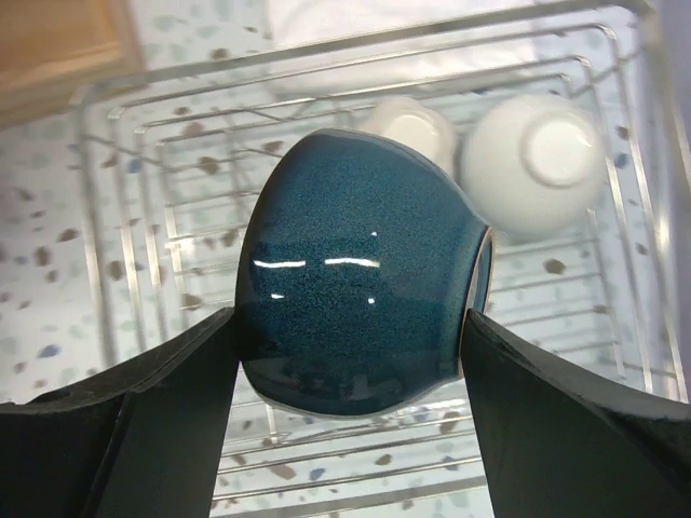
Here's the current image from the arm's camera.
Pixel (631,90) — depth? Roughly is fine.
Looks like 15 inches.
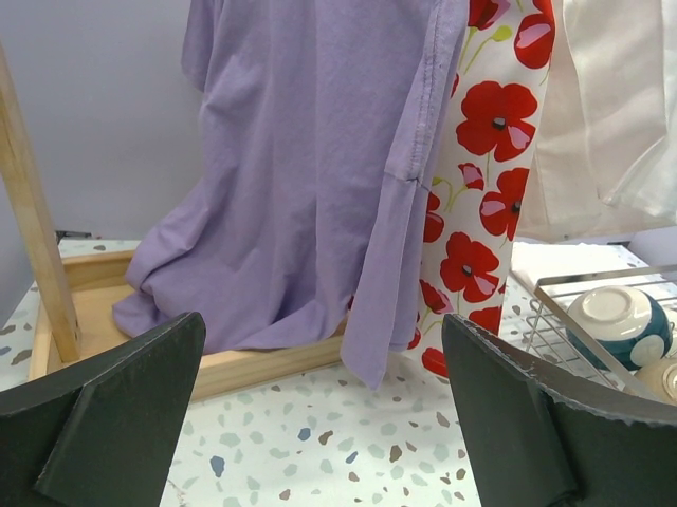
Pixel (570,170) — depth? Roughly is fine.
Looks like 15 inches.
